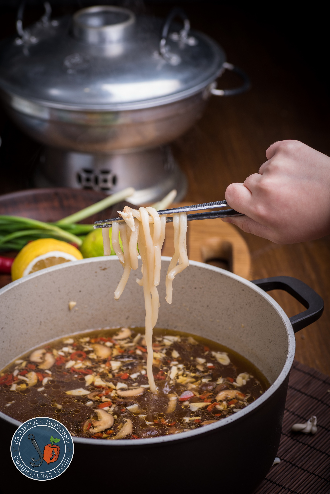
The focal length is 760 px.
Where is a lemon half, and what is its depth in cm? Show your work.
Location: (42, 256)
Opposite edges: (11, 266), (75, 247)
Apparent size = √((75 − 11)² + (266 − 247)²) = 67 px
Real size ≈ 7.1 cm
Distance from the camera = focal length × real size / apparent size = 760 × 7.1 / 67 = 80.5 cm
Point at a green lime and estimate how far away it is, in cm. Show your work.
Location: (95, 244)
Opposite edges: (80, 250), (119, 238)
Apparent size = √((119 − 80)² + (250 − 238)²) = 41 px
Real size ≈ 4.6 cm
Distance from the camera = focal length × real size / apparent size = 760 × 4.6 / 41 = 85.3 cm
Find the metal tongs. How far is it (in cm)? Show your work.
Location: (183, 211)
Opposite edges: (94, 224), (241, 214)
Apparent size = √((241 − 94)² + (224 − 214)²) = 147 px
Real size ≈ 12.5 cm
Distance from the camera = focal length × real size / apparent size = 760 × 12.5 / 147 = 64.6 cm
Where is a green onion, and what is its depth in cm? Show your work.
Location: (97, 206)
Opposite edges: (57, 224), (134, 190)
Apparent size = √((134 − 57)² + (224 − 190)²) = 84 px
Real size ≈ 10.3 cm
Distance from the camera = focal length × real size / apparent size = 760 × 10.3 / 84 = 93.2 cm
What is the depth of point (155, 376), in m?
0.702
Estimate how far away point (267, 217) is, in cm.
61.1
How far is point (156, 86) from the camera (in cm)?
100.0
